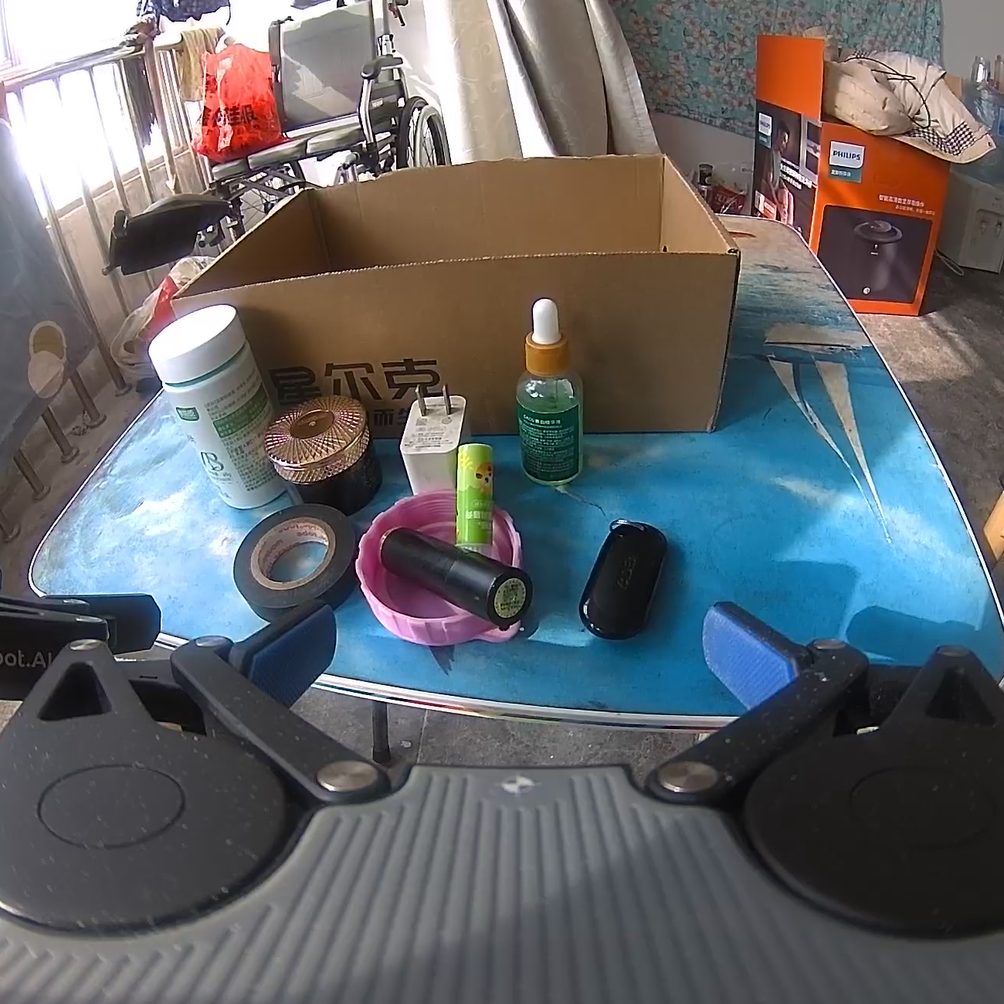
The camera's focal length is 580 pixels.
how wide the black oval case near (624, 580) is (cm)?
2.9
What's the depth of the black oval case near (624, 580) in this frame (cm)?
24.3
